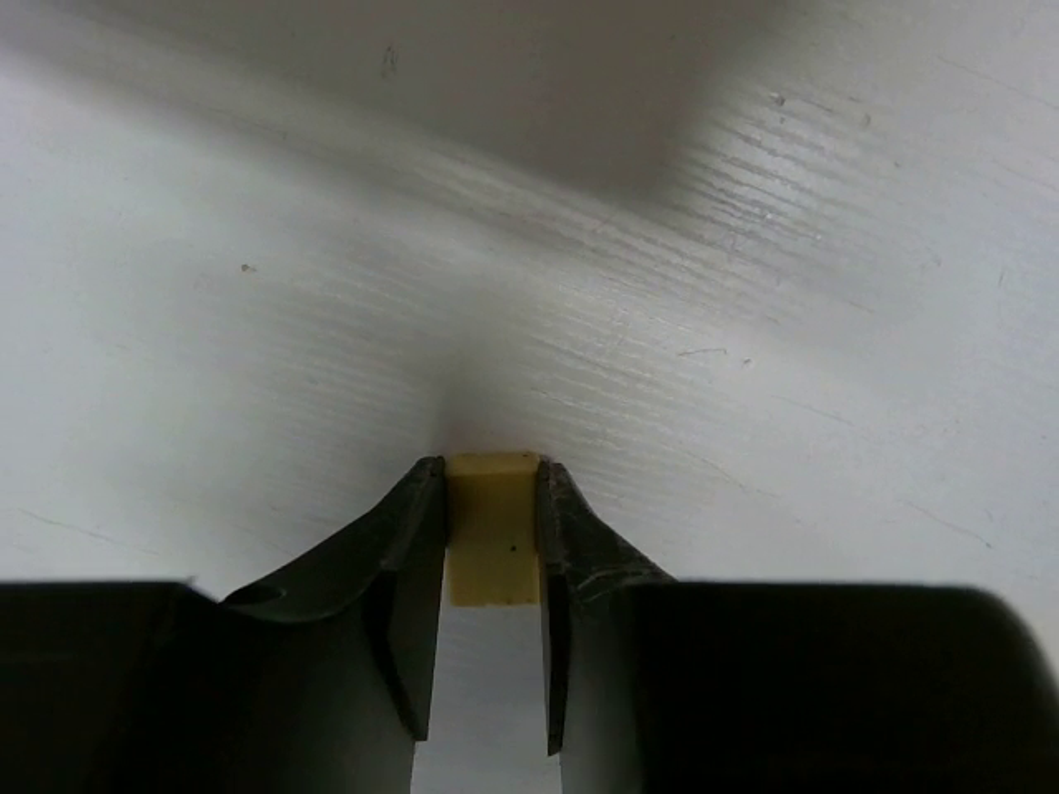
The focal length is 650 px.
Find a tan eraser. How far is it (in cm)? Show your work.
Position in the image: (490, 487)
Endpoints: (492, 454), (492, 604)
Apparent size = 604 - 454 = 150 px
Physical size ≈ 3.3 cm
Depth = focal length × physical size / apparent size = 650 × 3.3 / 150 = 14.3 cm
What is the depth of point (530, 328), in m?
0.142
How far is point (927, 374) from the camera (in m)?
0.146
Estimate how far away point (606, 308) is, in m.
0.141
